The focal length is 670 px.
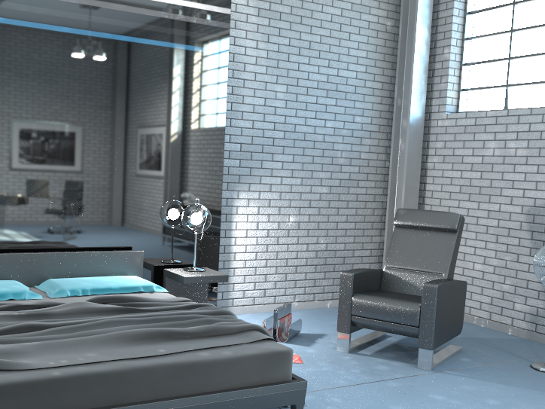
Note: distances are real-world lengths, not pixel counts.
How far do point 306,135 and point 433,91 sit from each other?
1.45 meters

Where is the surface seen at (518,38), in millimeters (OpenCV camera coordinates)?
(2251, -1524, 6357)

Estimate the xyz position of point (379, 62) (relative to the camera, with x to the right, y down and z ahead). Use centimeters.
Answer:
(109, -144, 694)

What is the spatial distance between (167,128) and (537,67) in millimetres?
3348

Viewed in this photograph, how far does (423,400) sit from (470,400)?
12.0 inches

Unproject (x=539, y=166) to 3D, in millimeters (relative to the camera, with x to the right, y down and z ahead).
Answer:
(2287, -326, 5913)

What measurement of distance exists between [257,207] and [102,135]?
1682mm

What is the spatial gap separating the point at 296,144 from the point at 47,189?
97.0 inches

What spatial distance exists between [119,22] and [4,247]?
1963 mm

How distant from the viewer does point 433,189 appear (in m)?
6.90

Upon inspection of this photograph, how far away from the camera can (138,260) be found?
17.5ft

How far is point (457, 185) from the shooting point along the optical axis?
21.8 feet

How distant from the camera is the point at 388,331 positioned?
498 cm

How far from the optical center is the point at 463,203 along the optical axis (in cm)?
658

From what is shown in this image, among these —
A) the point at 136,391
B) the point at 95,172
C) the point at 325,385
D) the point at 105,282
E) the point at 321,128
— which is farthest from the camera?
the point at 321,128

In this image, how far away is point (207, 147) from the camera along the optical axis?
5757 millimetres

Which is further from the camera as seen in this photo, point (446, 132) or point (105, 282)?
point (446, 132)

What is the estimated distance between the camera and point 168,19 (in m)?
5.48

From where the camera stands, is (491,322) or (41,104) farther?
(491,322)

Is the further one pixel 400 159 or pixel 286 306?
pixel 400 159

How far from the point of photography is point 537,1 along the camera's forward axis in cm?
620

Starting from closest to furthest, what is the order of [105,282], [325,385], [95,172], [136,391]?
1. [136,391]
2. [325,385]
3. [105,282]
4. [95,172]

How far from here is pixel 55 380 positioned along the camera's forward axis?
2848 millimetres
